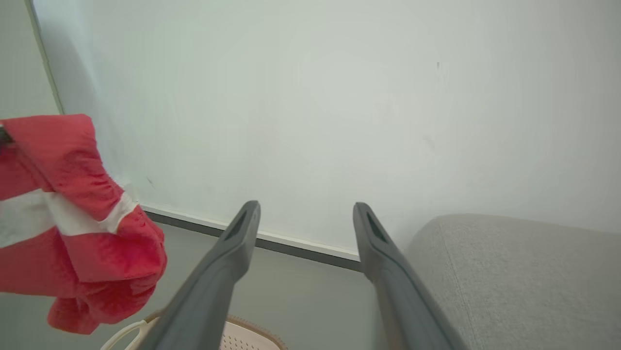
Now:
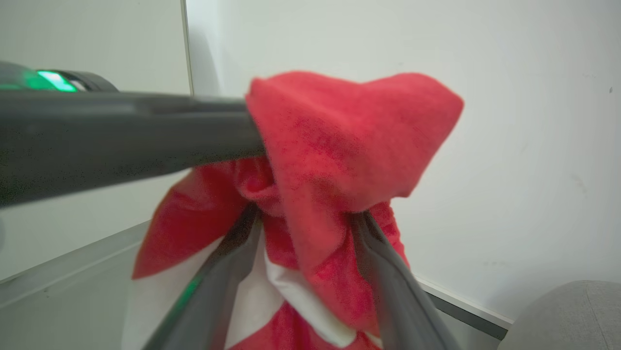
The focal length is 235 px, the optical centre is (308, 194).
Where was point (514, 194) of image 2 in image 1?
[378, 159]
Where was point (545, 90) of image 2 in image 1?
[388, 70]
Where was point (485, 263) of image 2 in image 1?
hidden
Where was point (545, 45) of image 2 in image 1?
[383, 31]
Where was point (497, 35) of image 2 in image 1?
[347, 22]
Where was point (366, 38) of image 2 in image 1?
[237, 22]
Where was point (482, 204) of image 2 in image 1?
[357, 171]
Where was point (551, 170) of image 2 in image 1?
[401, 136]
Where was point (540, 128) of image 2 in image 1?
[388, 101]
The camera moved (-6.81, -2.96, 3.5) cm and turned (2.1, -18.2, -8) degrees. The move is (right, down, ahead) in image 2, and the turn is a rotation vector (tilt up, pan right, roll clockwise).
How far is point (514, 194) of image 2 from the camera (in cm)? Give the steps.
Match in image 1: (378, 159)
Lens distortion: too large to triangulate
Estimated depth ≈ 47.1 cm
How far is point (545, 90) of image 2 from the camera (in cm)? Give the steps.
Match in image 1: (388, 70)
Lens distortion: too large to triangulate
Estimated depth ≈ 39.0 cm
